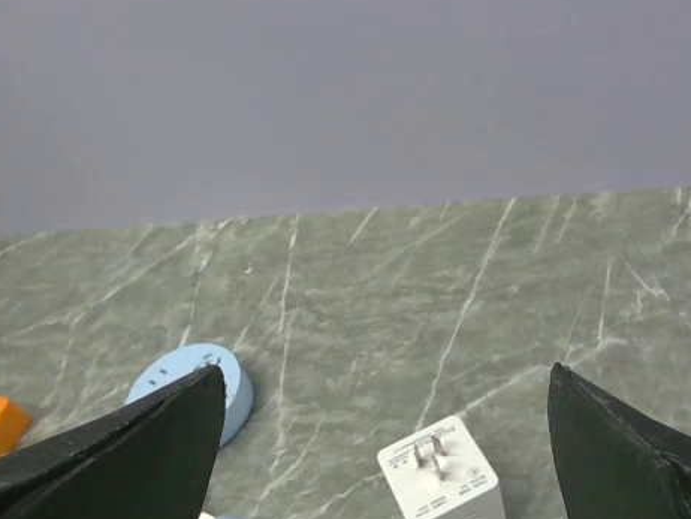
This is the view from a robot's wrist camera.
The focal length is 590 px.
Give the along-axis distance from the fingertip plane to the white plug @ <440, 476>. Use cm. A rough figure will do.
7 cm ahead.
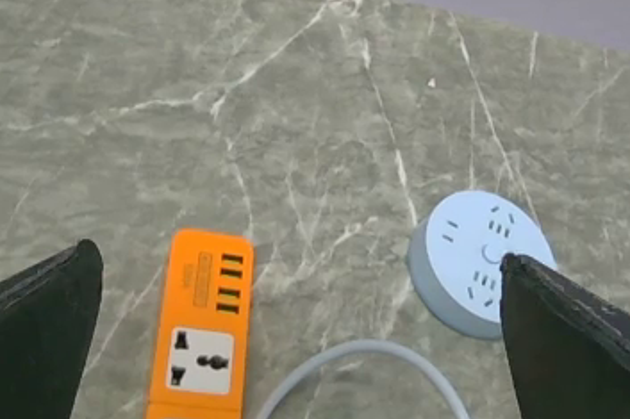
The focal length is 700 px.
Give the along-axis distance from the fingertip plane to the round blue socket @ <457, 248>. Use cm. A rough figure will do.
19 cm ahead.
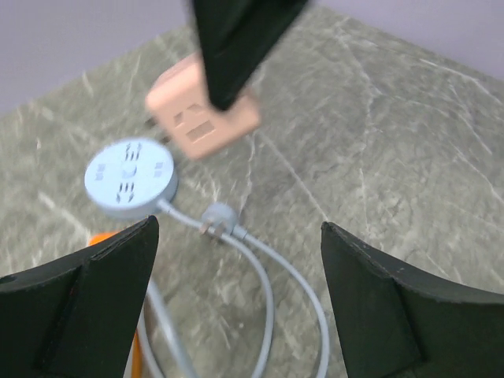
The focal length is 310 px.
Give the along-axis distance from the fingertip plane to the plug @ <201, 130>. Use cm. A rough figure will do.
8 cm ahead.
